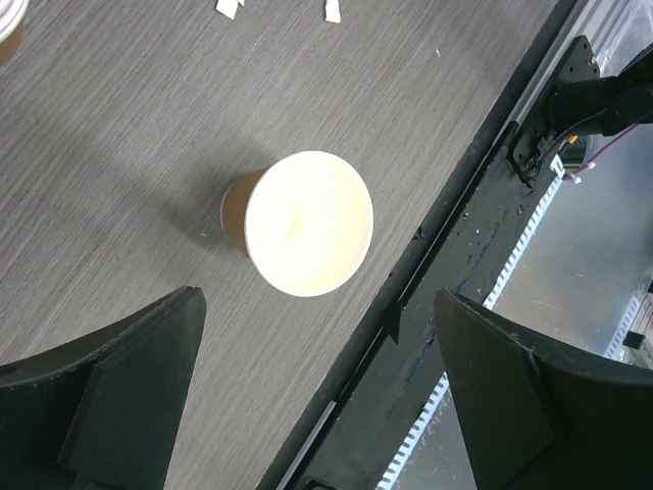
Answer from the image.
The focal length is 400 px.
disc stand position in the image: not visible
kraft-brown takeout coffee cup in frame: yes
